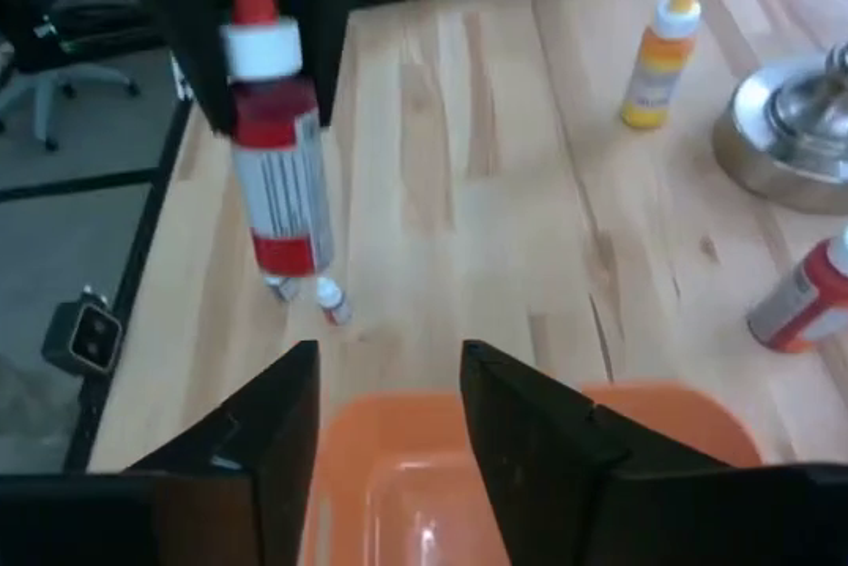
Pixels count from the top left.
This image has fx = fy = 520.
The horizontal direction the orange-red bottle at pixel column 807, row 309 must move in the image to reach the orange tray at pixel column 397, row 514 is left.
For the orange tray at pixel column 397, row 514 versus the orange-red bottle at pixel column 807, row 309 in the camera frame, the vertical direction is down.
